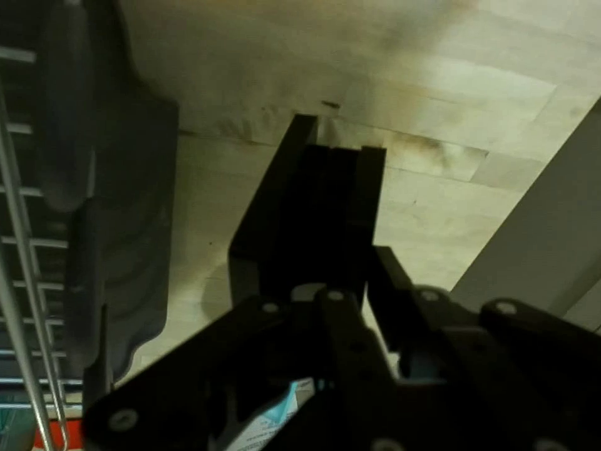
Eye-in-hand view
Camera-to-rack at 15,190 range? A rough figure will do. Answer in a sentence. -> Its depth is about 15 cm.
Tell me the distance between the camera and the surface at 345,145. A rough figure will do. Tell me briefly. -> 27 cm from the camera.
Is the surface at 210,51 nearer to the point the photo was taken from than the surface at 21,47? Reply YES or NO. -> NO
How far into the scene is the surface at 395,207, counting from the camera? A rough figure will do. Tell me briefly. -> Roughly 31 cm.
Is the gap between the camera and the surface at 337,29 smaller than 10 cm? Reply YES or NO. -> NO
